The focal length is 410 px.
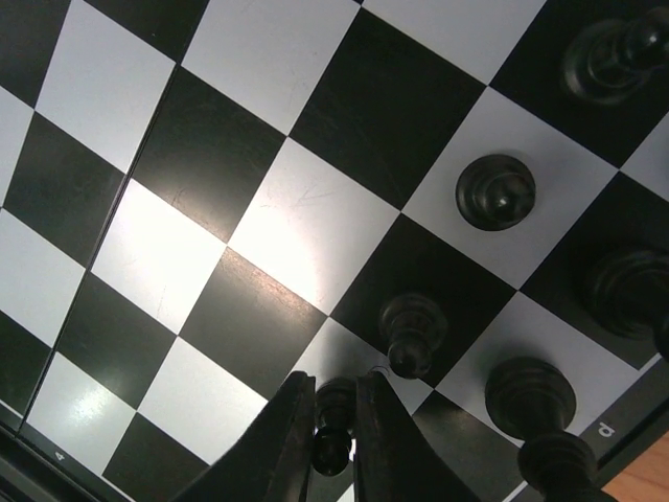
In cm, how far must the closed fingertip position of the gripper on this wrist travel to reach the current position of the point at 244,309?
3.3

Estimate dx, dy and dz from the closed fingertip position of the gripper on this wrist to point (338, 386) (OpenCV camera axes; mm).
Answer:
(0, 2, 11)

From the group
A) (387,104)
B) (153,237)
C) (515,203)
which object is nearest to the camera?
(515,203)

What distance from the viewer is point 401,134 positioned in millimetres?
90

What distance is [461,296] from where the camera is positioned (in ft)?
0.311

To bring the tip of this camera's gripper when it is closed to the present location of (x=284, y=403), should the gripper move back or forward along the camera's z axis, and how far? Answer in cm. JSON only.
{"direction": "back", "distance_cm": 2.1}

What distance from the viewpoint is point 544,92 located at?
0.082m

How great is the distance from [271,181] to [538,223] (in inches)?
2.41

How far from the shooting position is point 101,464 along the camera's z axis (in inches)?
5.22

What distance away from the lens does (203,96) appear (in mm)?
98

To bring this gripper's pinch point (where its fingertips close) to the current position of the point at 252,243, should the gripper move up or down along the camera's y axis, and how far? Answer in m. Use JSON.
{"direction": "up", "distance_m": 0.036}

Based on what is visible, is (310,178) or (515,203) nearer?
(515,203)

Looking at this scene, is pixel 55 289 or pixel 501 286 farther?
pixel 55 289

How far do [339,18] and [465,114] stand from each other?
34 mm

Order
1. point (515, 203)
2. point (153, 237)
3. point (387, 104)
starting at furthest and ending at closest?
point (153, 237), point (387, 104), point (515, 203)

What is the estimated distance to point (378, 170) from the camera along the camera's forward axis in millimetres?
93

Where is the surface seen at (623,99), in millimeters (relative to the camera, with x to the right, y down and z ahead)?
(54, -28, 76)

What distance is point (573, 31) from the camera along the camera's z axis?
79mm

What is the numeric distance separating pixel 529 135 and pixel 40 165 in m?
0.126

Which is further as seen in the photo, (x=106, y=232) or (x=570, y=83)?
(x=106, y=232)

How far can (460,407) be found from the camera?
10.1 cm

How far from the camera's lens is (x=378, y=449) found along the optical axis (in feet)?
0.203

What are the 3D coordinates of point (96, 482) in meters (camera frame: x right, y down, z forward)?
(-0.079, 0.077, 0.135)

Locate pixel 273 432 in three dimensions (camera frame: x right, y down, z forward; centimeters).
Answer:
(-1.0, 2.9, 6.4)

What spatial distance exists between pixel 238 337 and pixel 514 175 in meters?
0.079

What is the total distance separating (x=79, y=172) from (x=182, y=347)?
2.18 inches

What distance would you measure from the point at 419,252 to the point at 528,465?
46mm
